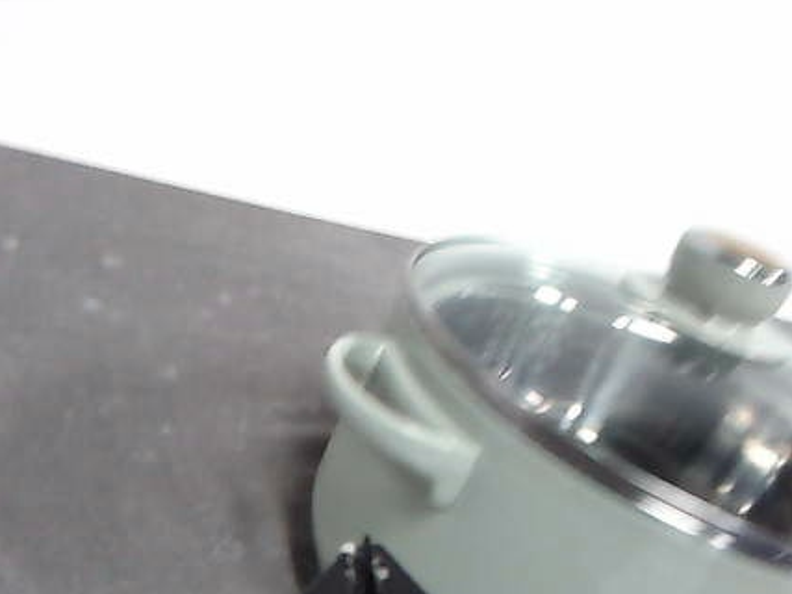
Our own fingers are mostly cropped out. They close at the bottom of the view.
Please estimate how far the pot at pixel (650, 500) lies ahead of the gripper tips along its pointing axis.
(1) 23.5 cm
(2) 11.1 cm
2

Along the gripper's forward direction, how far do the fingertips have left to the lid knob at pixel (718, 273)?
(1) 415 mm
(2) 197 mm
2

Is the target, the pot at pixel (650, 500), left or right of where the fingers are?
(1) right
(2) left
1

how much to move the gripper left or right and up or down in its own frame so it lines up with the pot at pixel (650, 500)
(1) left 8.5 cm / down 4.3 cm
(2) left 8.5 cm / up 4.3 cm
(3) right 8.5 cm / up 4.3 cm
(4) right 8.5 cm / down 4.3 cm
4

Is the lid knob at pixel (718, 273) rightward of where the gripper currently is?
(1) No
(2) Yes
2

